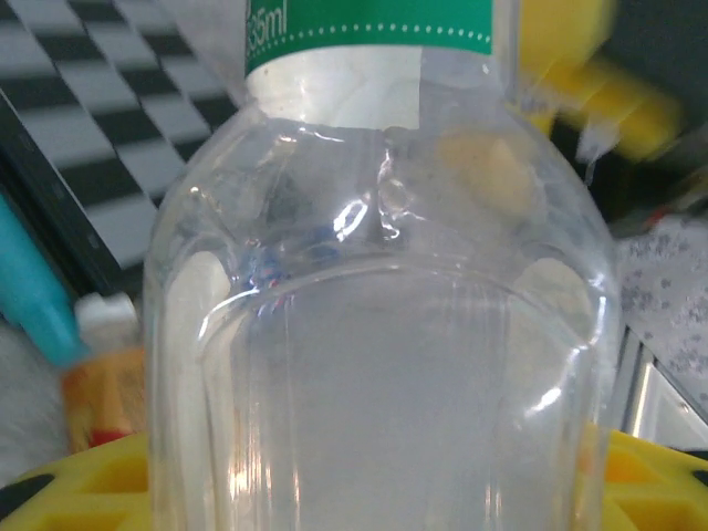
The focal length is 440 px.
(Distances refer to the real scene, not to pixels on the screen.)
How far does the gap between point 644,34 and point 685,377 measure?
0.682 meters

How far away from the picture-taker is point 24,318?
24.1 cm

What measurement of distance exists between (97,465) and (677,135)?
147 mm

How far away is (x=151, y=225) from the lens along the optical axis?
0.285 meters

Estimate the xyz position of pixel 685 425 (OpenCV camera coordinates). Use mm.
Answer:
(438, 214, 577)

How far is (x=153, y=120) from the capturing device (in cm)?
32.8

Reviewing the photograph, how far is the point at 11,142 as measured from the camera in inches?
10.44

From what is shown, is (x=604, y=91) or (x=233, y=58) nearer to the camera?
(x=604, y=91)

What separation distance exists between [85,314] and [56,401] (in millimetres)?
54

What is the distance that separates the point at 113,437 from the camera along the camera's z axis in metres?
0.204

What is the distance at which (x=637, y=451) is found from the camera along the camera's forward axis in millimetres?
67

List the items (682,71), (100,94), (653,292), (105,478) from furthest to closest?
1. (653,292)
2. (100,94)
3. (682,71)
4. (105,478)

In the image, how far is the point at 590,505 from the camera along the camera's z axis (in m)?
0.056

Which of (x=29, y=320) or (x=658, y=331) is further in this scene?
(x=658, y=331)

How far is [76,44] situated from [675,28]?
384 millimetres

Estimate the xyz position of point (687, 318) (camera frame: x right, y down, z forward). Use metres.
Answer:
(0.442, 0.070, 0.577)

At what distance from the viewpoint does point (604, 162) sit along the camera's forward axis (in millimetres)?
199
